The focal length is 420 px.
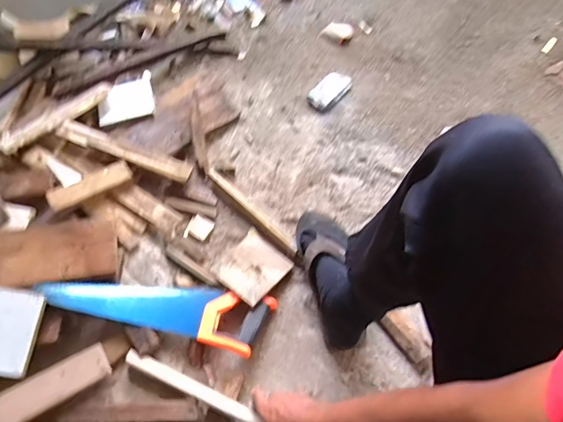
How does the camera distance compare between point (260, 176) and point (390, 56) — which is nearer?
point (260, 176)

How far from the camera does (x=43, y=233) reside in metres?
0.793

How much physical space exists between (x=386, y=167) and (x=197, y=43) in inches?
25.46

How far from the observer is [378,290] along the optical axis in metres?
0.579

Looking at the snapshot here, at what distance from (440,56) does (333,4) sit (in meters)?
0.354

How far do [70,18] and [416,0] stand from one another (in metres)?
1.093

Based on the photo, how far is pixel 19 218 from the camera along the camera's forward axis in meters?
0.807

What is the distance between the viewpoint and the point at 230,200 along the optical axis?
929 mm

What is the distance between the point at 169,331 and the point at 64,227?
0.980ft

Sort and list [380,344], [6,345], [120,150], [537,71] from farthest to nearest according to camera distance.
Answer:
[537,71]
[120,150]
[380,344]
[6,345]

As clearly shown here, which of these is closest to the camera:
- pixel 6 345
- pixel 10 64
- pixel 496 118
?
pixel 496 118

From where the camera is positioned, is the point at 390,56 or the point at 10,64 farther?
the point at 390,56

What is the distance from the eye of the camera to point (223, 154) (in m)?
1.016

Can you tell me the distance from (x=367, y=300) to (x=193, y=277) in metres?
0.376

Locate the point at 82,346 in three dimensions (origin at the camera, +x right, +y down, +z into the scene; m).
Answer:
(-0.364, 0.247, 0.747)

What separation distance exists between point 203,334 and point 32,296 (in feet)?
0.997

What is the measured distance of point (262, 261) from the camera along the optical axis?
88.4 centimetres

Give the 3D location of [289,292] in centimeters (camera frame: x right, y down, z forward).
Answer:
(1.4, 16.3, 84.9)

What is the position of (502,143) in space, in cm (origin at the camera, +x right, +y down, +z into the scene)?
(20.2, -6.2, 40.9)

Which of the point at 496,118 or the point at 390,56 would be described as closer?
the point at 496,118

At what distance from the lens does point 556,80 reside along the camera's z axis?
116.9 centimetres

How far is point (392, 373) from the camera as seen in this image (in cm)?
78.3

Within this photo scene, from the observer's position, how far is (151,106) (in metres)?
1.013
